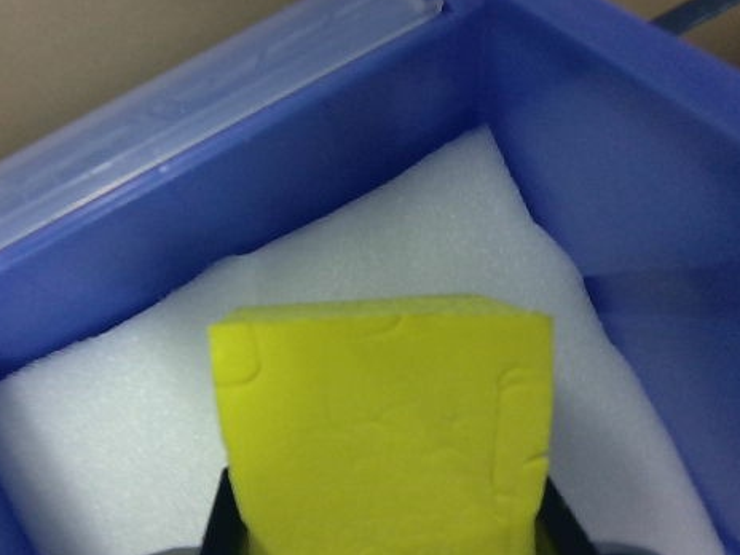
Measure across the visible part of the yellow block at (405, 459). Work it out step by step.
True span ≈ 5.5 cm
Edge pixels: (228, 459), (547, 459)
Span in the image = 547 - 228 = 319 px
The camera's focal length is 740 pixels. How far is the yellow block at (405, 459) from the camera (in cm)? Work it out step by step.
Depth = focal length × true span / span in the image = 740 × 5.5 / 319 = 12.8 cm
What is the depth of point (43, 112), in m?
0.250
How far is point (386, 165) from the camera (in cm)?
21.1
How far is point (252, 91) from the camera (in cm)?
18.0
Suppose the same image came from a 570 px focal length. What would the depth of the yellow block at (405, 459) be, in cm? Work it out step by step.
Depth = focal length × true span / span in the image = 570 × 5.5 / 319 = 9.8 cm
